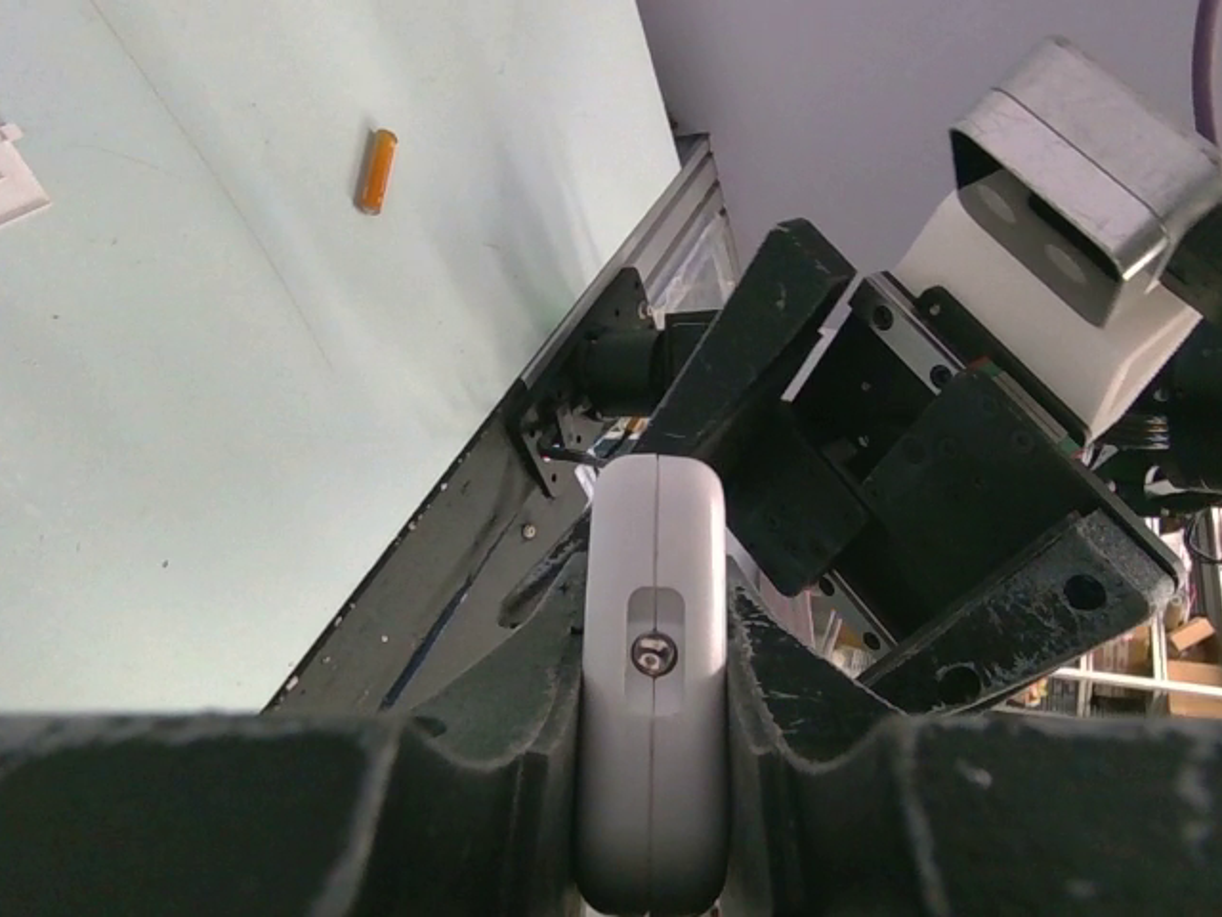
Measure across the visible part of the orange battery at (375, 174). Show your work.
Physical span ≈ 4.4 cm
Edge pixels: (367, 213), (386, 131)
Apparent span = √((386 − 367)² + (213 − 131)²) = 84 px
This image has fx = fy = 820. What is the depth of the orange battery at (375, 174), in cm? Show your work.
Distance = focal length × physical span / apparent span = 820 × 4.4 / 84 = 43.0 cm
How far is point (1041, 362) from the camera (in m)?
0.183
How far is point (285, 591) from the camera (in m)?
0.381
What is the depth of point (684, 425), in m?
0.201
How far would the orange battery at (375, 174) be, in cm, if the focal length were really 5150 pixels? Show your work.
Distance = focal length × physical span / apparent span = 5150 × 4.4 / 84 = 269.8 cm
